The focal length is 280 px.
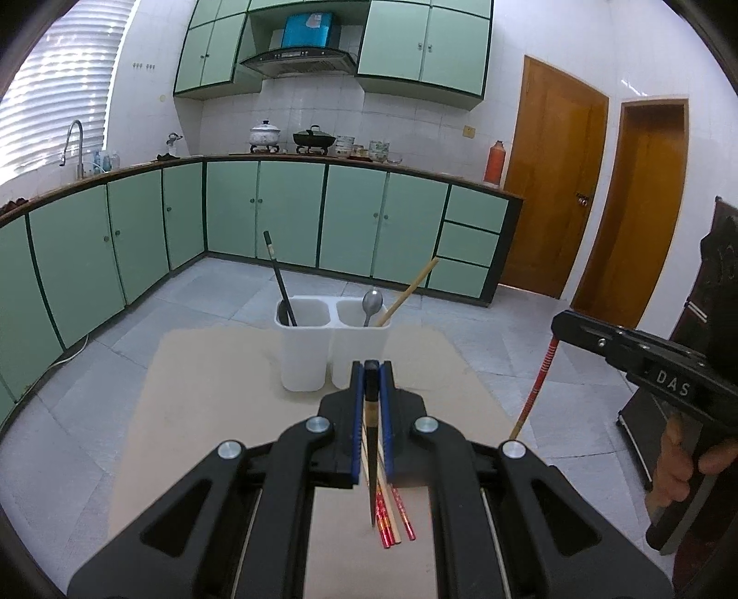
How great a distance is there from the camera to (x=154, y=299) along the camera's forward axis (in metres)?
1.35

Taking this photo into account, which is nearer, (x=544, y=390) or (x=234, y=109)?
(x=544, y=390)

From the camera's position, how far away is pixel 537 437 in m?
0.93

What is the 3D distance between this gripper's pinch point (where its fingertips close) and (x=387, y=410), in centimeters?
4.2

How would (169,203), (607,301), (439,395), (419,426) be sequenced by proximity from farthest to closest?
(607,301), (169,203), (439,395), (419,426)

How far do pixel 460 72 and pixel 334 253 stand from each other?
4.764 ft

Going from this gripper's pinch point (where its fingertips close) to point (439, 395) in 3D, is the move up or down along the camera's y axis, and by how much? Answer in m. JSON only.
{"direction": "down", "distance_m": 0.116}

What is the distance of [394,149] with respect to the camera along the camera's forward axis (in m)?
1.93

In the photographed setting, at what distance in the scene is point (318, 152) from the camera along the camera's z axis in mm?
1778

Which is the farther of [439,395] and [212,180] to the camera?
[212,180]

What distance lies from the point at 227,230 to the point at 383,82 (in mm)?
1497

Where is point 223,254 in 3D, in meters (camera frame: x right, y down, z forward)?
(-1.125, -0.365, 1.939)

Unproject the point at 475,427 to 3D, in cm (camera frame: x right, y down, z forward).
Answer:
(15.7, 18.8, 37.6)

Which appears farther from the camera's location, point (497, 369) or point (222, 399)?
point (497, 369)

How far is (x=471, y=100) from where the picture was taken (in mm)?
1392

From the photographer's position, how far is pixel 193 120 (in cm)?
181.1

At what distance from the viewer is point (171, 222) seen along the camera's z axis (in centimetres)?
145.2

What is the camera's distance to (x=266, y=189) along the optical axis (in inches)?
65.51

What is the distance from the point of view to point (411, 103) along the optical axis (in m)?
1.74

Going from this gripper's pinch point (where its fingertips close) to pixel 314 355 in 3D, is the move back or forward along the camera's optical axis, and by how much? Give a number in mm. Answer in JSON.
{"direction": "forward", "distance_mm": 232}

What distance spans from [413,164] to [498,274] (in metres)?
1.04

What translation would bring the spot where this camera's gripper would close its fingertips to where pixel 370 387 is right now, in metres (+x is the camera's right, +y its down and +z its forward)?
(0.000, 0.000, -0.019)

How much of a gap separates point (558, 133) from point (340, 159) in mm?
1776

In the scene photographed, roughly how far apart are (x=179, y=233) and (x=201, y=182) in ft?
1.38

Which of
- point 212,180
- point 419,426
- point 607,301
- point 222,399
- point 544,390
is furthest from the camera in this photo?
point 607,301

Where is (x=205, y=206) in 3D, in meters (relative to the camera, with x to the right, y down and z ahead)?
(-1.230, -0.714, 1.760)

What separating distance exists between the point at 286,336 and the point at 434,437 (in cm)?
29.1
